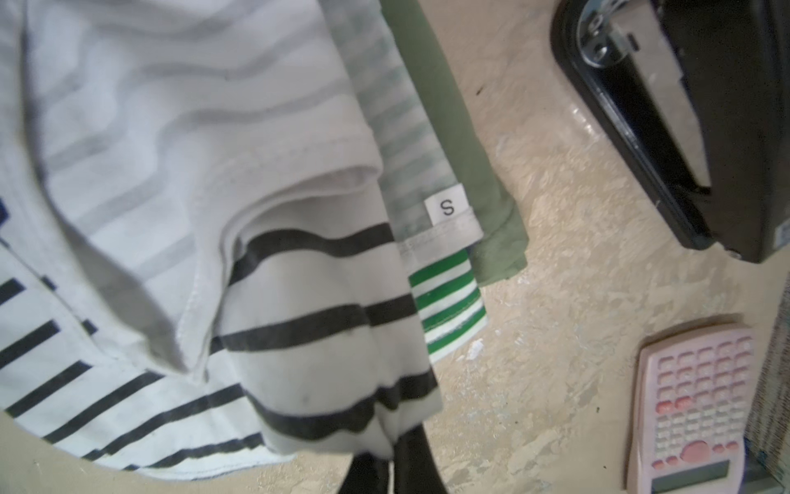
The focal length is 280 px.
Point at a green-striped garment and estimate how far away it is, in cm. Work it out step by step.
Position in the image: (445, 290)
Endpoints: (436, 262), (461, 345)
Span in pixels = sqrt((461 - 436)^2 + (345 - 262)^2) = 87 px
Physical span ≈ 3.7 cm
Distance from the camera = focal length * physical span / span in pixels = 280 * 3.7 / 87 = 11.9 cm
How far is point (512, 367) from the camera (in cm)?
18.8
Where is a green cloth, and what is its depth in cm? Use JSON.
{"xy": [498, 258], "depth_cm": 13.4}
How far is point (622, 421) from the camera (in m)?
0.211
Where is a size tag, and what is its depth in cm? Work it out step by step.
Position in the image: (448, 203)
Endpoints: (428, 213), (465, 196)
Span in pixels = sqrt((465 - 428)^2 + (213 - 196)^2) = 41 px
Physical span ≈ 1.5 cm
Distance from the camera = focal length * physical span / span in pixels = 280 * 1.5 / 41 = 10.2 cm
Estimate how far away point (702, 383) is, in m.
0.191
